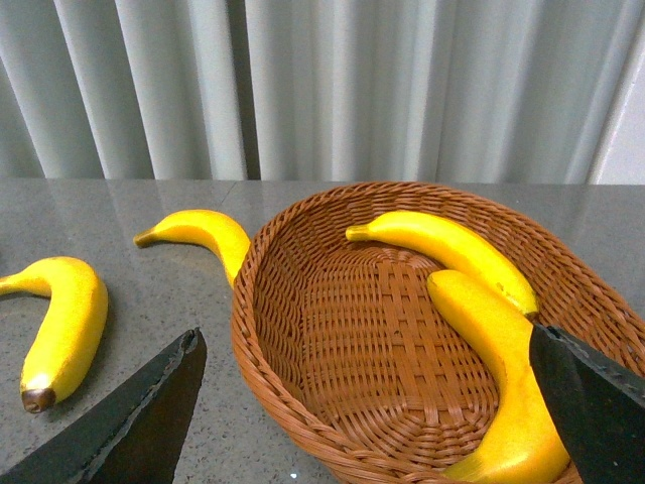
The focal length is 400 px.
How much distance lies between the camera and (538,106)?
59.5 cm

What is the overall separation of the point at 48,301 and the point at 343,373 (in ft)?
0.938

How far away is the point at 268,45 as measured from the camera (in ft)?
1.787

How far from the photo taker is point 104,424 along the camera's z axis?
0.067 m

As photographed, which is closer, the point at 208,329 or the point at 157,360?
the point at 157,360

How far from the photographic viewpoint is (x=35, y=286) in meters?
0.361

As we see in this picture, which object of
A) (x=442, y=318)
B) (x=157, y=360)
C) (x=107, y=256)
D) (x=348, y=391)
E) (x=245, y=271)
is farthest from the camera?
(x=107, y=256)

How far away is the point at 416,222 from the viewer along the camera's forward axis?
1.319 feet

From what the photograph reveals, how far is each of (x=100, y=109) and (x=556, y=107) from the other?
67.7cm

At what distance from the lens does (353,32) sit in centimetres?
53.3

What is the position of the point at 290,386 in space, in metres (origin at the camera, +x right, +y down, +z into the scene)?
(-0.020, 0.085, 0.245)

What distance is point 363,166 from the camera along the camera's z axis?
2.143 ft

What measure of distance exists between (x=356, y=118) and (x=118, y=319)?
425 mm

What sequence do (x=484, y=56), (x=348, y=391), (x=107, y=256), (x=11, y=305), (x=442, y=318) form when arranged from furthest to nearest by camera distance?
(x=484, y=56), (x=107, y=256), (x=11, y=305), (x=442, y=318), (x=348, y=391)

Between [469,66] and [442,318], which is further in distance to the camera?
[469,66]

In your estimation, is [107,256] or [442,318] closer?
[442,318]

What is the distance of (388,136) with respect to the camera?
63.3 centimetres

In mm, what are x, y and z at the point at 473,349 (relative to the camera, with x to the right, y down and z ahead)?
(113, 77, 300)

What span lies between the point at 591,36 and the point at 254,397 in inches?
24.50

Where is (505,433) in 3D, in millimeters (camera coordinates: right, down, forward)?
(92, 94, 201)

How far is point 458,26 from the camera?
21.35 inches

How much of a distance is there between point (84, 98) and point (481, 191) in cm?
60.2

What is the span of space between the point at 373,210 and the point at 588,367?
36.1cm
